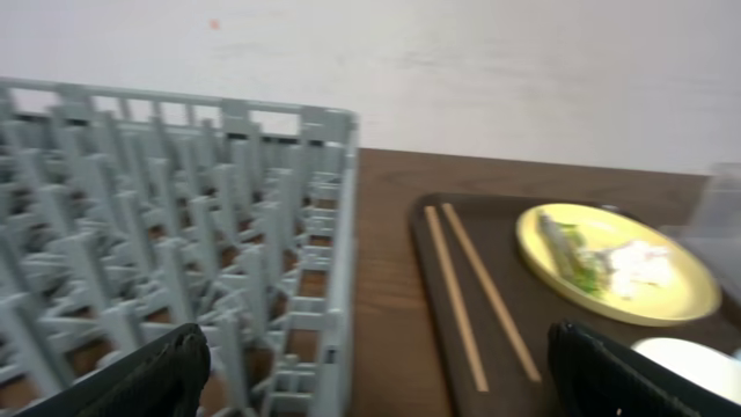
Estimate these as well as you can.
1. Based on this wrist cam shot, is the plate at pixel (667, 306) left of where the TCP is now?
No.
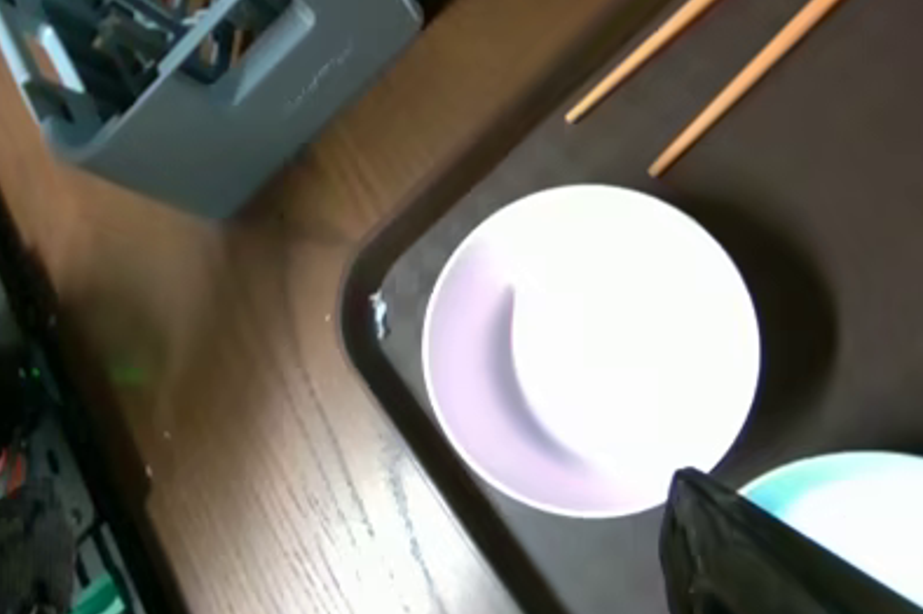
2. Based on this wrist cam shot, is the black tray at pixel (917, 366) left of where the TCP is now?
No.
